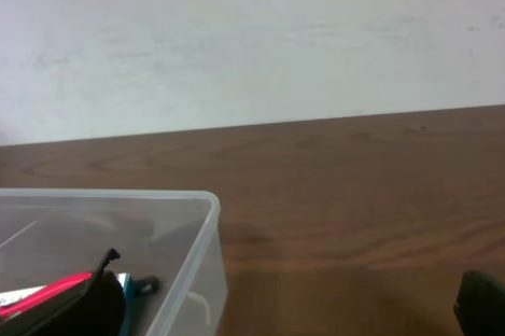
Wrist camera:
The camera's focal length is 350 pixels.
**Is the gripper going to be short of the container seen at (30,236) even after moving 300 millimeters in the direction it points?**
No

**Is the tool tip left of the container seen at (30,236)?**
No

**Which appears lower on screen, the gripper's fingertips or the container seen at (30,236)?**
The gripper's fingertips

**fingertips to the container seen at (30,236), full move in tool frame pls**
252 millimeters to the left, 126 millimeters down, 208 millimeters forward

